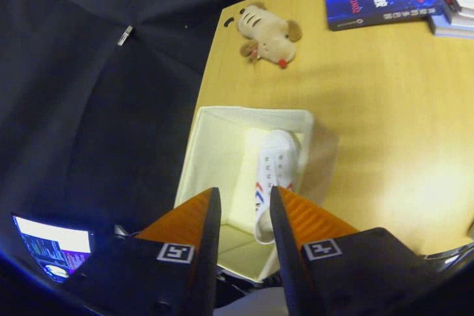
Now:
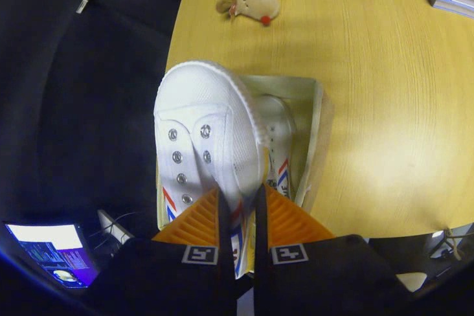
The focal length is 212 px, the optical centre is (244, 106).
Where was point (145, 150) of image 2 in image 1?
[170, 177]
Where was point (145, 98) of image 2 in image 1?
[176, 131]
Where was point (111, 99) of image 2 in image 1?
[144, 128]
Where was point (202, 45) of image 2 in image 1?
[229, 85]
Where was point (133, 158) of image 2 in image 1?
[158, 183]
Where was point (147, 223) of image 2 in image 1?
hidden
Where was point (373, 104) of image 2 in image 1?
[377, 136]
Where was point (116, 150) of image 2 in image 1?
[143, 174]
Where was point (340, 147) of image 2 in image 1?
[345, 177]
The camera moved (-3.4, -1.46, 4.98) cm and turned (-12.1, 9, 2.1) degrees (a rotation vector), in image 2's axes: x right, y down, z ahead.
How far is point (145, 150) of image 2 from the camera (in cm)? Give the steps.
Same point in image 1: (170, 177)
Lens distortion: too large to triangulate
Estimated depth ~ 80.9 cm
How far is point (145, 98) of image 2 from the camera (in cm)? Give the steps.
Same point in image 1: (176, 131)
Lens distortion: too large to triangulate
Estimated depth ~ 82.1 cm
